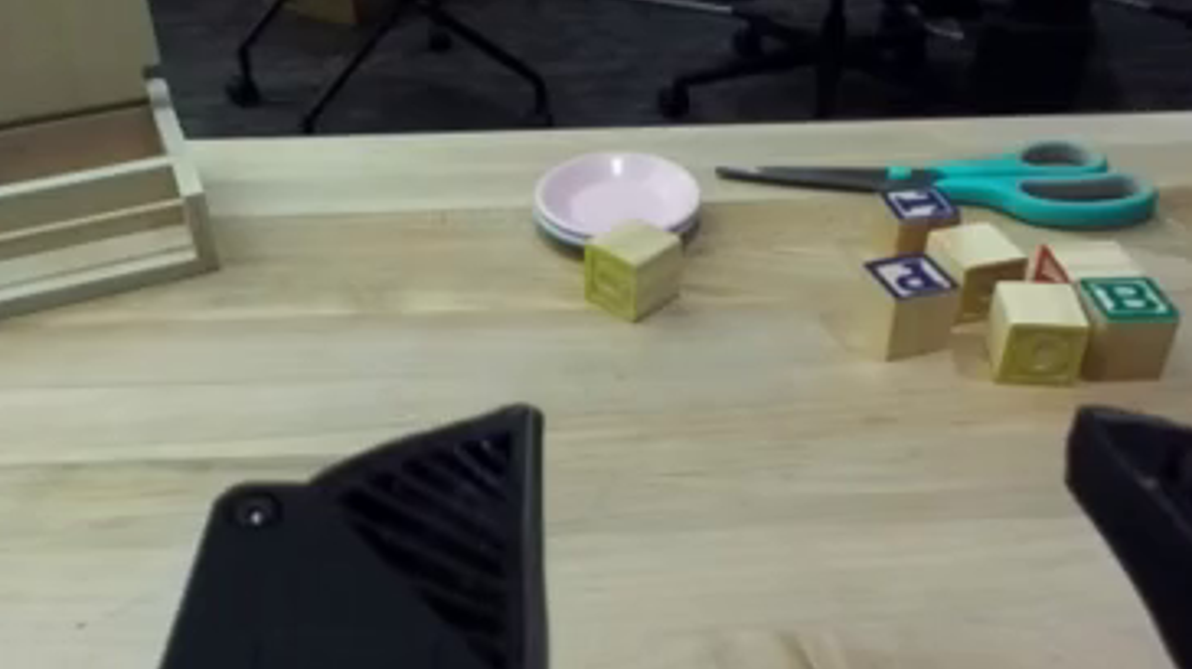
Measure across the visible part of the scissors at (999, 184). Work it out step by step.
True span: about 18.0 cm
Edges: (778, 184), (1151, 184)
Apparent span = 1151 - 778 = 373 px
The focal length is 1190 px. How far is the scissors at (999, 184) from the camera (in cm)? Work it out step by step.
Distance from the camera = focal length * true span / apparent span = 1190 * 18.0 / 373 = 57.4 cm
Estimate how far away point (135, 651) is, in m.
0.374
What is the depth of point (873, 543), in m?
0.406
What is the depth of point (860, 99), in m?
2.782
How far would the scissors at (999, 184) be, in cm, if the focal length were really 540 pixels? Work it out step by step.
Distance from the camera = focal length * true span / apparent span = 540 * 18.0 / 373 = 26.1 cm
